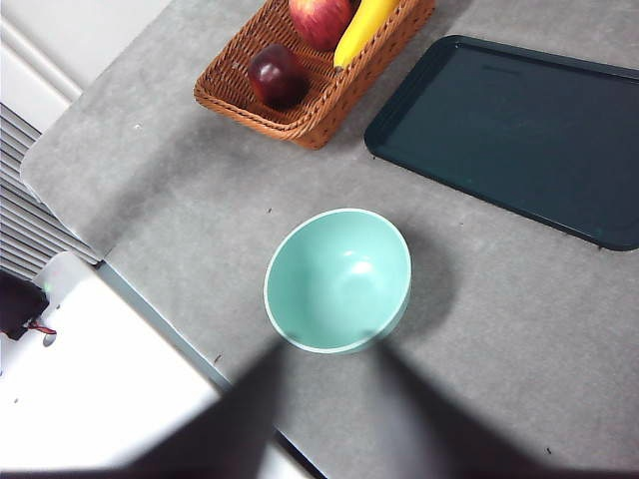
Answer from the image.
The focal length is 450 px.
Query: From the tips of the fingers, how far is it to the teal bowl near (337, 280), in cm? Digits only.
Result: 26.9
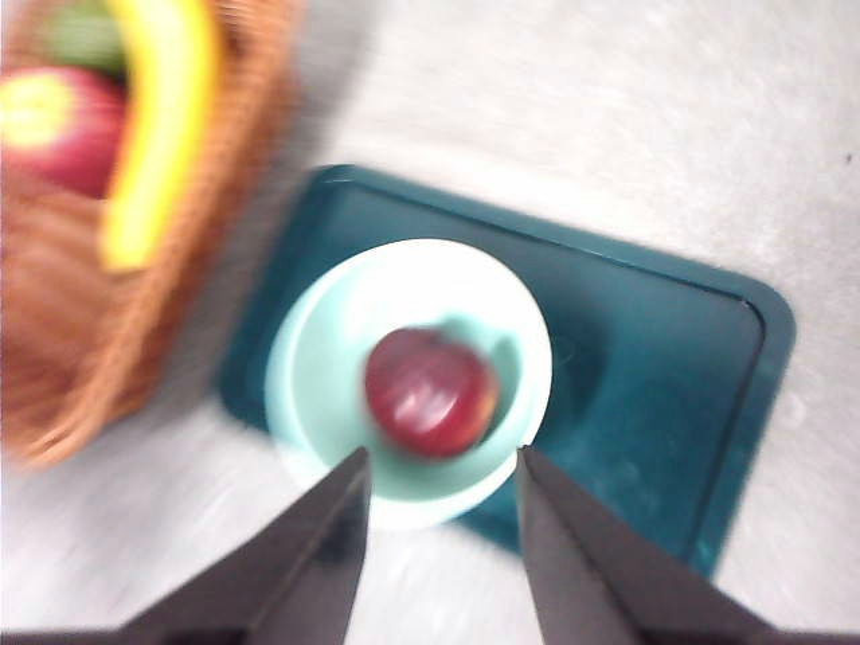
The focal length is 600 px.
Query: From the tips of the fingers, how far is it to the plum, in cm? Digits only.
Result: 12.8
